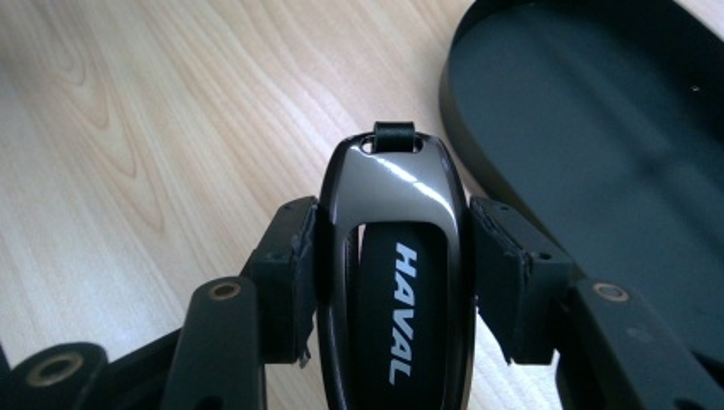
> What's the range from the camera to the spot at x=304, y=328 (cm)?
approximately 7.9 cm
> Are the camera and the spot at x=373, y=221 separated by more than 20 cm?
no
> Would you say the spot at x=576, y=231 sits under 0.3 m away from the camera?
yes
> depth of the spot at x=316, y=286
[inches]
approximately 3.5 in
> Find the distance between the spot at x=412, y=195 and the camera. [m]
approximately 0.088 m
